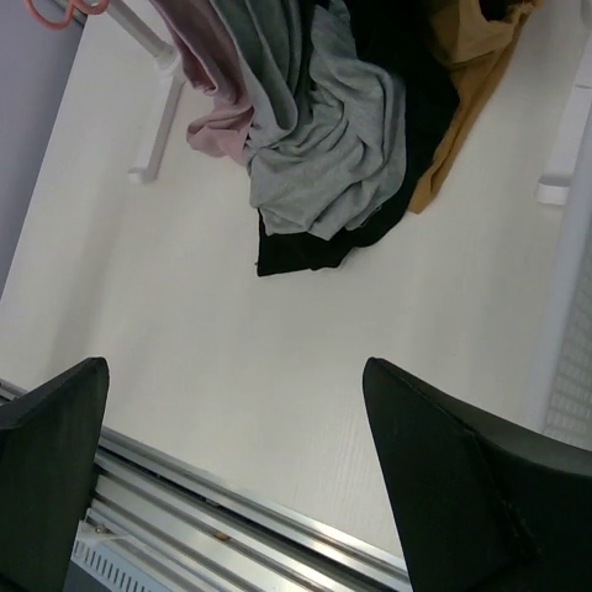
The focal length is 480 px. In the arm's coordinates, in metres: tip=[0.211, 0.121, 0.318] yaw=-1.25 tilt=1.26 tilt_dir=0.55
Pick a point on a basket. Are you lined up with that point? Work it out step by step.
Basket: at (565, 379)
Spot straight below the gripper: (455, 421)
Gap right in the picture ~ 0.082 m
Gap up in the picture ~ 0.015 m
Picture right, in the arm's axes = (cos(yaw), sin(yaw)) = (cos(-1.25), sin(-1.25)) = (0.315, -0.949)
Picture up, in the arm's axes = (-sin(yaw), cos(yaw)) = (0.949, 0.315)
Move = gap right * picture right + gap up * picture up = 0.082 * (0.315, -0.949) + 0.015 * (0.949, 0.315) = (0.040, -0.073) m
Goal = tip + move = (0.211, 0.121) + (0.040, -0.073) = (0.251, 0.048) m
Length of the move = sqrt(0.040**2 + (-0.073)**2) = 0.083 m
Lined up (within 0.02 m)? 0.083 >= 0.02, so no
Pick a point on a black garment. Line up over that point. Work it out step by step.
Black garment: at (390, 31)
Spot straight below the gripper: (455, 421)
Gap right in the picture ~ 0.016 m (measured parallel to the ground, though from here the point appears left of the landing spot)
Gap up in the picture ~ 0.294 m
Picture right, in the arm's axes = (cos(yaw), sin(yaw)) = (cos(-1.25), sin(-1.25)) = (0.315, -0.949)
Picture up, in the arm's axes = (-sin(yaw), cos(yaw)) = (0.949, 0.315)
Move = gap right * picture right + gap up * picture up = 0.016 * (0.315, -0.949) + 0.294 * (0.949, 0.315) = (0.284, 0.077) m
Goal = tip + move = (0.211, 0.121) + (0.284, 0.077) = (0.495, 0.198) m
Length of the move = sqrt(0.284**2 + 0.077**2) = 0.294 m
Lined up already (within 0.02 m)? 0.294 >= 0.02, so no
